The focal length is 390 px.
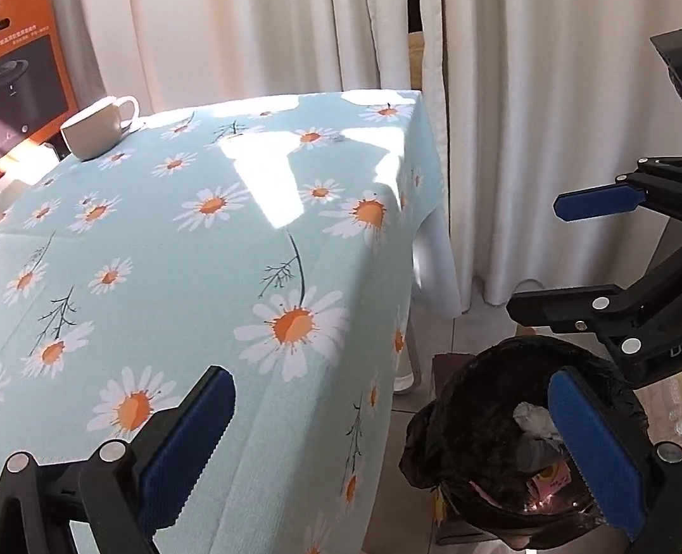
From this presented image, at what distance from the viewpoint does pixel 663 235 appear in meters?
0.63

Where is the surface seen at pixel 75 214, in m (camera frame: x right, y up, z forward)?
(-0.300, 0.065, 0.358)

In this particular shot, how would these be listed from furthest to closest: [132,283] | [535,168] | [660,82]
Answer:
[535,168]
[660,82]
[132,283]

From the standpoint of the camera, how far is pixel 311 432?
159mm

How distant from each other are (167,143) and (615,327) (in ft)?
1.68

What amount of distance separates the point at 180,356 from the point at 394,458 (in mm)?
753

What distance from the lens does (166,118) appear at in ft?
1.81

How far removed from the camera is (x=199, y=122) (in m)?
0.49

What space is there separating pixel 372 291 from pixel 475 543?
0.71m

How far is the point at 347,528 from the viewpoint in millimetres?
212

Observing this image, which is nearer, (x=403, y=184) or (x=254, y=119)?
(x=403, y=184)

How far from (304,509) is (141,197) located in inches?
12.81

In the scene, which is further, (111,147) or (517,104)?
(517,104)

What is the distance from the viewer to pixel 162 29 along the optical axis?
774mm

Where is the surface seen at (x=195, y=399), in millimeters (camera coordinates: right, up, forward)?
(-39, -32, 94)

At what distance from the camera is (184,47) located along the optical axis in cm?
80.6

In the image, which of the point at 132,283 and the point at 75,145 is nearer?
the point at 132,283

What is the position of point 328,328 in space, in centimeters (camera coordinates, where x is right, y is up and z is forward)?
(-0.6, -2.6, 19.7)

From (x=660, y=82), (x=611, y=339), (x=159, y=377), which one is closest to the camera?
(x=611, y=339)

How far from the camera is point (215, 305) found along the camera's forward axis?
0.729 feet

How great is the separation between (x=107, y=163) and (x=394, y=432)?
2.629 ft

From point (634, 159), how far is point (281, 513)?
974 mm

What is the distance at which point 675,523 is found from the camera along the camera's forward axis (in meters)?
0.04
